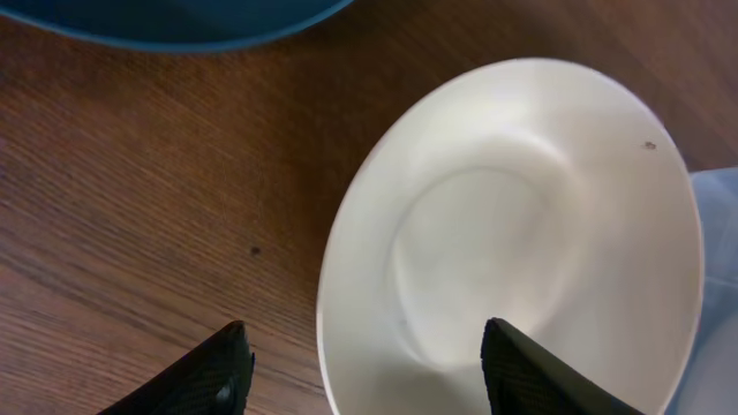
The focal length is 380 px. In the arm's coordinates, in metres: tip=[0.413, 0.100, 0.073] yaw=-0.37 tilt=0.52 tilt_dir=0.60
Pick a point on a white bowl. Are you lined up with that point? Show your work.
White bowl: at (520, 231)
Going straight down, the gripper lands at: (326, 289)
Offset right in the picture ~ 0.120 m
Offset up in the picture ~ 0.017 m
Picture right, in the arm's axes = (cos(yaw), sin(yaw)) = (cos(-0.37), sin(-0.37)) = (0.932, -0.362)
Picture up, in the arm's axes = (-sin(yaw), cos(yaw)) = (0.362, 0.932)
Move = offset right * picture right + offset up * picture up = 0.120 * (0.932, -0.362) + 0.017 * (0.362, 0.932) = (0.118, -0.028) m
Goal = tip + move = (0.413, 0.100) + (0.118, -0.028) = (0.531, 0.072) m
Length of the move = sqrt(0.118**2 + (-0.028)**2) = 0.121 m
Lined up (within 0.02 m)? 0.121 >= 0.02, so no
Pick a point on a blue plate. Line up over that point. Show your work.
Blue plate: at (173, 23)
Going straight down, the gripper lands at: (326, 289)
Offset right in the picture ~ -0.059 m
Offset up in the picture ~ 0.108 m
Picture right, in the arm's axes = (cos(yaw), sin(yaw)) = (cos(-0.37), sin(-0.37)) = (0.932, -0.362)
Picture up, in the arm's axes = (-sin(yaw), cos(yaw)) = (0.362, 0.932)
Move = offset right * picture right + offset up * picture up = -0.059 * (0.932, -0.362) + 0.108 * (0.362, 0.932) = (-0.016, 0.122) m
Goal = tip + move = (0.413, 0.100) + (-0.016, 0.122) = (0.397, 0.222) m
Length of the move = sqrt((-0.016)**2 + 0.122**2) = 0.123 m
Lined up before the move (within 0.02 m)? 0.123 >= 0.02, so no
